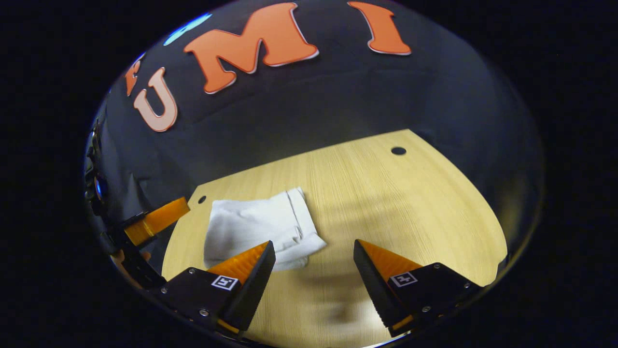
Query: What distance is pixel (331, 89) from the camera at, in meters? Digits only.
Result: 0.419
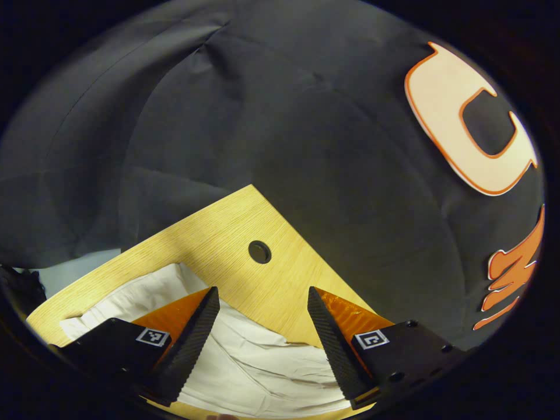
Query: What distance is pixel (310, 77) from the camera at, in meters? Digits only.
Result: 0.233
